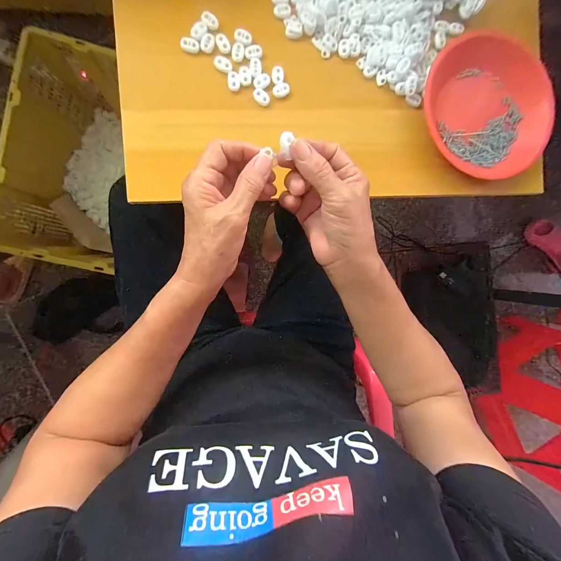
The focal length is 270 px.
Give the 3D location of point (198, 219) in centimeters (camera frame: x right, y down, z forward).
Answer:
(-6.9, -5.2, 22.2)

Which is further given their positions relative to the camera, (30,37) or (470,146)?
(30,37)

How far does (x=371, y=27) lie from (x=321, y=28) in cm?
6.6

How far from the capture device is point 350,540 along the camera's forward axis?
0.16 meters

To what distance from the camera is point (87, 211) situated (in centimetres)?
73.5

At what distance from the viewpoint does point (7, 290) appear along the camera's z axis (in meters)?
0.72

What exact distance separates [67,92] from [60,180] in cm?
21.8

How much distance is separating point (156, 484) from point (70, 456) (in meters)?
0.11

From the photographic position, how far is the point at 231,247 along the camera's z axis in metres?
0.23

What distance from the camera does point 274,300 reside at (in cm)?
51.4

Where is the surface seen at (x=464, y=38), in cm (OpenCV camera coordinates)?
(23.8, -31.6, 34.4)

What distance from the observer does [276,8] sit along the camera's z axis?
33.4 centimetres

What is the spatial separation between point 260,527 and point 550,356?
4.090ft

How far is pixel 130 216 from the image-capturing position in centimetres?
43.4

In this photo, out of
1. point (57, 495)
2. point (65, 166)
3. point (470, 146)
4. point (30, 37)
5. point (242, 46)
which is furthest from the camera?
point (65, 166)

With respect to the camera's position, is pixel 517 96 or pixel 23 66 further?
pixel 23 66

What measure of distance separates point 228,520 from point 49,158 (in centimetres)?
86.3

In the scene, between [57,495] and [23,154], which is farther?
[23,154]

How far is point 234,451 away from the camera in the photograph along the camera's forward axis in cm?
21.0

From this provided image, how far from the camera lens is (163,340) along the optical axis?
0.26m

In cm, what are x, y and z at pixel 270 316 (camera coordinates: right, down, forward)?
(-1.9, 6.6, 51.4)

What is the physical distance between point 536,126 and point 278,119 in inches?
14.70

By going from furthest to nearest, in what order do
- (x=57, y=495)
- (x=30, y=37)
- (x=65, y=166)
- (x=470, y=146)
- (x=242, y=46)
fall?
(x=65, y=166) > (x=30, y=37) > (x=470, y=146) > (x=242, y=46) > (x=57, y=495)
